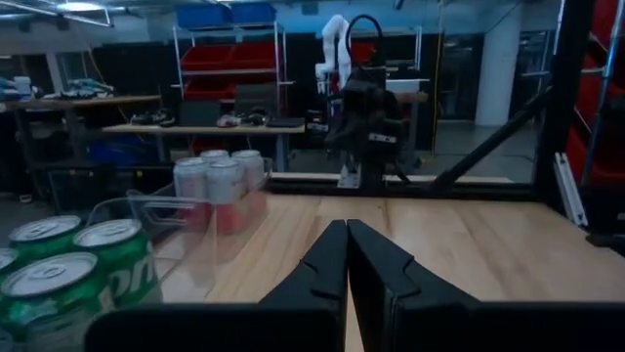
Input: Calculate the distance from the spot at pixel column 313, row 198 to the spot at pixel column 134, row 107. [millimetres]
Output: about 3514 millimetres
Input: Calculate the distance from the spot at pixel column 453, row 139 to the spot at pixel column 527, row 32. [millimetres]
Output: about 1621 millimetres
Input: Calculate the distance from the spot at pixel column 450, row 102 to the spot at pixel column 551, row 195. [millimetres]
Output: about 4122 millimetres
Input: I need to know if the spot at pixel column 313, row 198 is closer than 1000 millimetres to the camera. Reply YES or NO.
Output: YES
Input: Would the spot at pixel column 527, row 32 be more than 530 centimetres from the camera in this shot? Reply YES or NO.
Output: NO
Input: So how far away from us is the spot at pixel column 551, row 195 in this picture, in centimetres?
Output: about 65.6 centimetres
